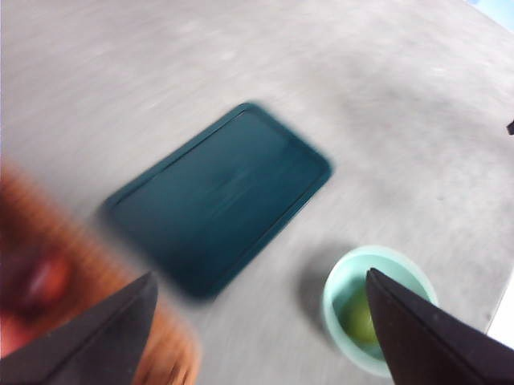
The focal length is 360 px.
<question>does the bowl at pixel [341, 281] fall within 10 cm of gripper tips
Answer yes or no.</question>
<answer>No.</answer>
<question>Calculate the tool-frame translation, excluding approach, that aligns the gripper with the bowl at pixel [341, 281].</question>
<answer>Right 8.7 cm / down 16.4 cm.</answer>
